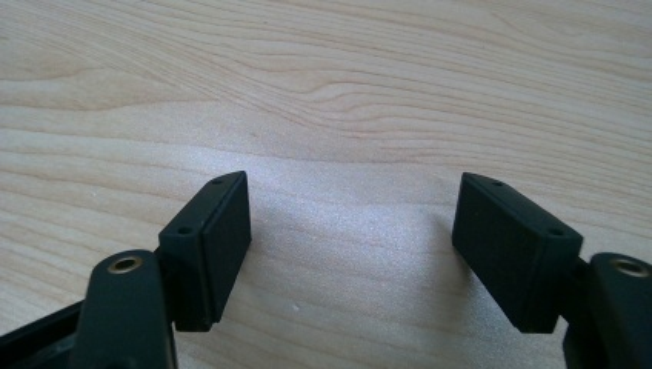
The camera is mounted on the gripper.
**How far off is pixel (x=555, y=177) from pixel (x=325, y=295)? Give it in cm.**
Roughly 8.8 cm.

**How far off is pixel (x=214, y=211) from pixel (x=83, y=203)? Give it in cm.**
Roughly 6.7 cm.

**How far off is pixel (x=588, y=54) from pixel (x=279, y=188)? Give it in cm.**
Roughly 14.3 cm.

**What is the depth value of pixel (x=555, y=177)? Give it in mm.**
Roughly 114 mm.

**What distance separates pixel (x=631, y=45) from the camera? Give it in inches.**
Roughly 5.7 in.

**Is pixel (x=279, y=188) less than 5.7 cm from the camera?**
No.

